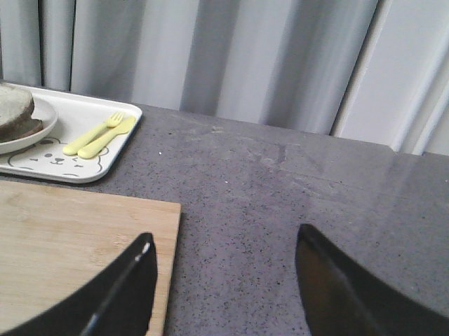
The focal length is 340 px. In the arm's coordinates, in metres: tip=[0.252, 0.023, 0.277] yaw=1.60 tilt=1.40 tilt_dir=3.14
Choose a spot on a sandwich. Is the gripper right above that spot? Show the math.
Sandwich: at (15, 116)
Going straight down, the gripper lands: below the picture
Error right in the picture ≈ -0.253 m
Error up in the picture ≈ 0.334 m
Picture right, in the arm's axes = (cos(yaw), sin(yaw)) = (cos(1.60), sin(1.60)) = (-0.029, 1.000)
Picture up, in the arm's axes = (-sin(yaw), cos(yaw)) = (-1.000, -0.029)
Move = error right × picture right + error up × picture up = -0.253 × (-0.029, 1.000) + 0.334 × (-1.000, -0.029) = (-0.327, -0.263) m
New position = tip + move = (0.252, 0.023) + (-0.327, -0.263) = (-0.075, -0.240) m
Distance to move = √((-0.327)² + (-0.263)²) = 0.420 m
Lined up (within 0.02 m)? 0.420 ≥ 0.02, so no
